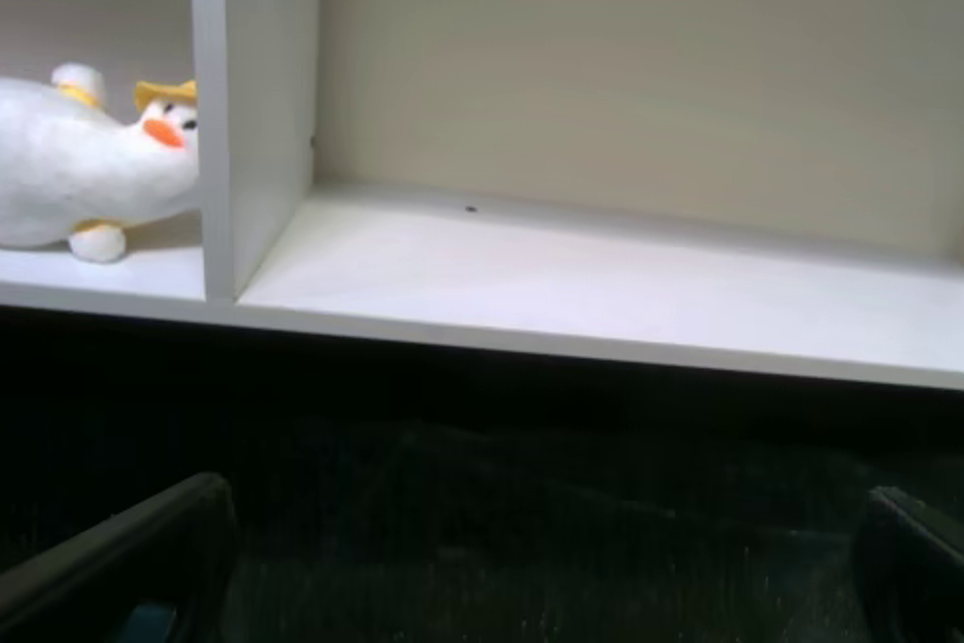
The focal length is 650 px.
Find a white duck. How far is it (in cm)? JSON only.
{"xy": [54, 175], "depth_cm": 29.2}
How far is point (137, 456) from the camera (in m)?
0.335
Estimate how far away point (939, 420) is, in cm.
48.9
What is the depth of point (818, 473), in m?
0.410
